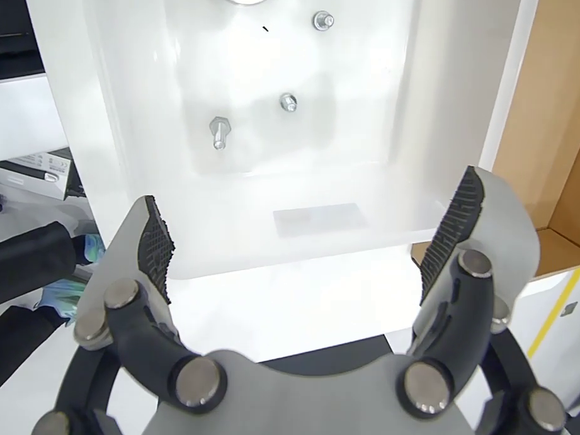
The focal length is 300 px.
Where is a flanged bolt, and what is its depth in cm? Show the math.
Pixel: (220, 126)
Edges: (220, 116), (220, 149)
Size in pixels = 149 − 116 = 33 px
True size ≈ 2.4 cm
Distance from the camera = focal length × true size ÷ size in pixels = 300 × 2.4 ÷ 33 = 21.8 cm
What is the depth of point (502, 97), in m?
0.163
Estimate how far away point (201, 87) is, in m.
0.211
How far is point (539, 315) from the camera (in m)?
2.025
